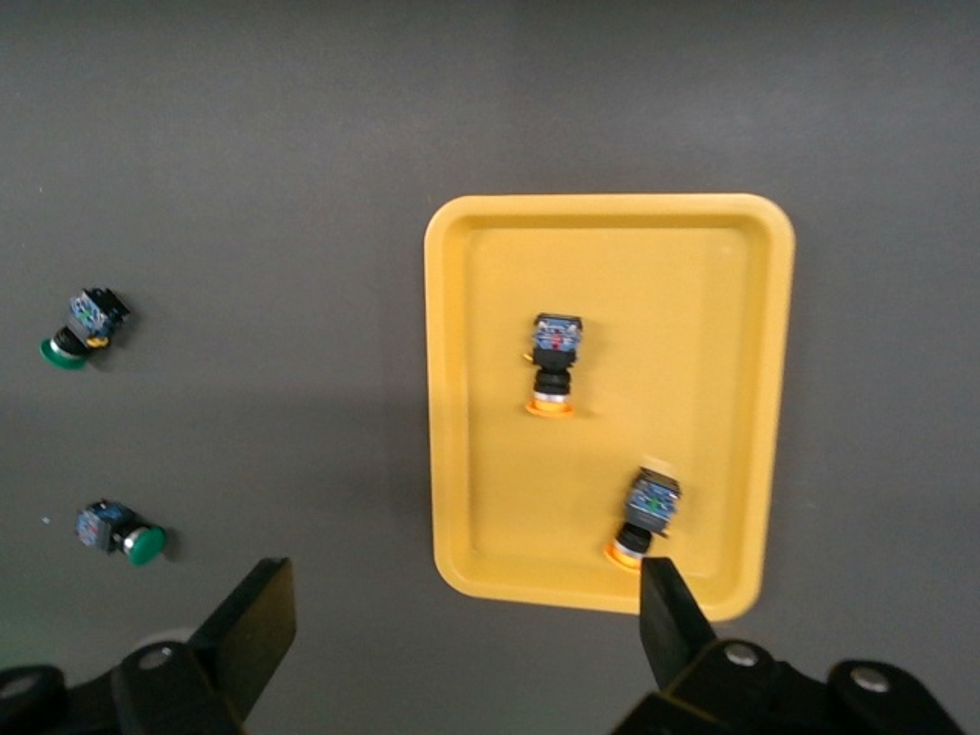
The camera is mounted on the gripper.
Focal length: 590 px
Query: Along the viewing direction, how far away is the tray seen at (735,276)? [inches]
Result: Maybe 17.4 inches.
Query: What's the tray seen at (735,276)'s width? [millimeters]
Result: roughly 267 millimeters
